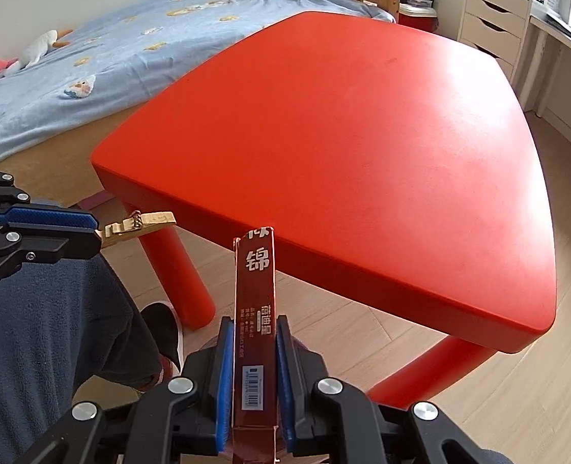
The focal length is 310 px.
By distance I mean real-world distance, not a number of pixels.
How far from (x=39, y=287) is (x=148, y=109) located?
271 millimetres

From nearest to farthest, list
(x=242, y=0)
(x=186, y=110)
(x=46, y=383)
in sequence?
(x=46, y=383)
(x=186, y=110)
(x=242, y=0)

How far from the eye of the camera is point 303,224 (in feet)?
0.790

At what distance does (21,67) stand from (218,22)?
1067 mm

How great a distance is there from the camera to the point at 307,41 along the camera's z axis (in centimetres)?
50.8

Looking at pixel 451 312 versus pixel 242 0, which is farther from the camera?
pixel 242 0

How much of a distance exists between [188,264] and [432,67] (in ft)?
1.834

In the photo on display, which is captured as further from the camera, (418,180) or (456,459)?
(418,180)

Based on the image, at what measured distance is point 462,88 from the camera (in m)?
0.407

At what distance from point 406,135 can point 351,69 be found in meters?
0.176

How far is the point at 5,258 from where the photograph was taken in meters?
0.100

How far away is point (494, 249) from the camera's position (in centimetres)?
22.3

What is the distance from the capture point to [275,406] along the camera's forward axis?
0.288 feet

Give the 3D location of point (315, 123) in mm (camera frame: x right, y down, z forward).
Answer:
(34, -117, 326)

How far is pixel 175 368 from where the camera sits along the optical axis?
1.807ft

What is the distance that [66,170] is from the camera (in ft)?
2.084

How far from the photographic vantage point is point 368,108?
349mm

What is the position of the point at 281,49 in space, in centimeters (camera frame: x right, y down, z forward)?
(0.1, -32.0, 48.3)

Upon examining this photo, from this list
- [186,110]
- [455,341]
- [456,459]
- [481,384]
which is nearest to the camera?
[456,459]

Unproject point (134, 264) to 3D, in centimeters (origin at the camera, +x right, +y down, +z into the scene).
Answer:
(-40.8, 8.7, 78.1)

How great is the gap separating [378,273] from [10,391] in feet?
0.943

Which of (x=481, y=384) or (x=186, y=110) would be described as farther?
(x=481, y=384)

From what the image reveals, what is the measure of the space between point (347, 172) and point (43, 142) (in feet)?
2.293
